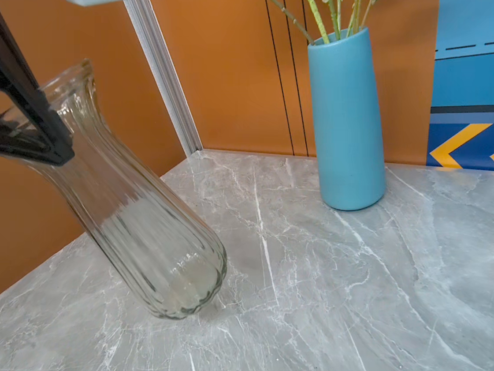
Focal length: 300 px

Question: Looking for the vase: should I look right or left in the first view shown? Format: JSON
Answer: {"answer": "right"}

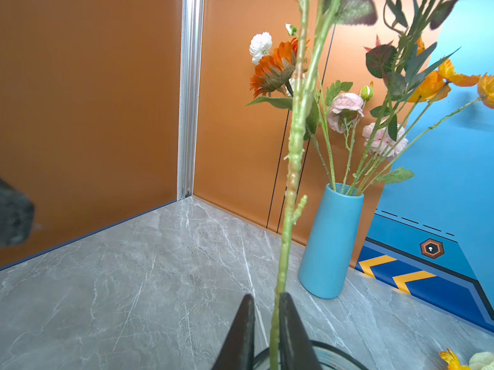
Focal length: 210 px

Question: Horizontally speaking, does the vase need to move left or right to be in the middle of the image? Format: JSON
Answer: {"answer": "left"}

